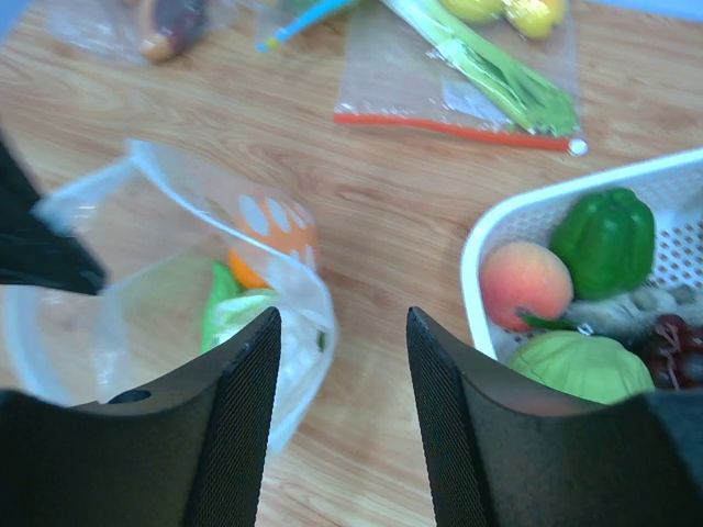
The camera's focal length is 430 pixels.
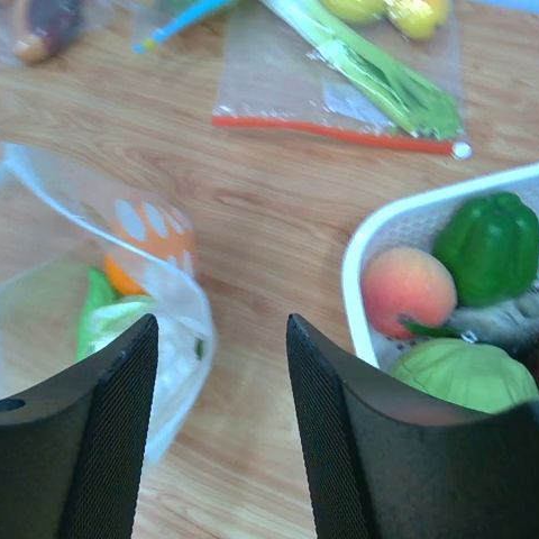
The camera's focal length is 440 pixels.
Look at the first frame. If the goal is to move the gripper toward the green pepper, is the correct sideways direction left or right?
right
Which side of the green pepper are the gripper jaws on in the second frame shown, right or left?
left
